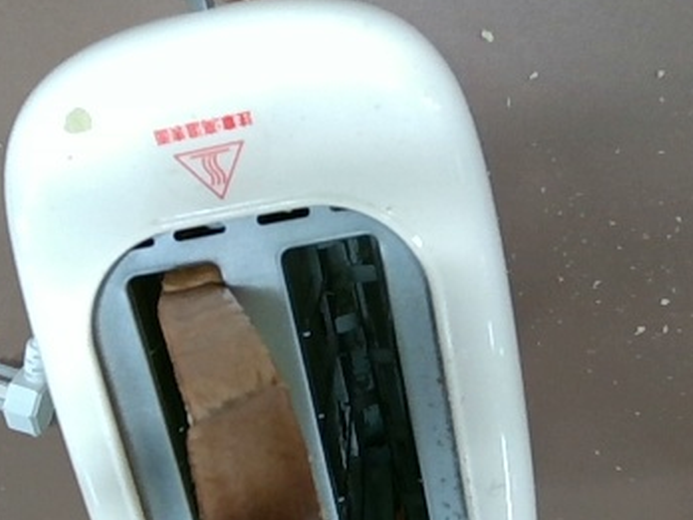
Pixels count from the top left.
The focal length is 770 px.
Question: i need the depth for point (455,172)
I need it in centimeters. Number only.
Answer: 19.0

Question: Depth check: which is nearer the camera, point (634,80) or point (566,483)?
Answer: point (634,80)

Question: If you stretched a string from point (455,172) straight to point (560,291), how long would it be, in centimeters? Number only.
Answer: 19.2

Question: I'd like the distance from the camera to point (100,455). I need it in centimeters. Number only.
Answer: 21.2

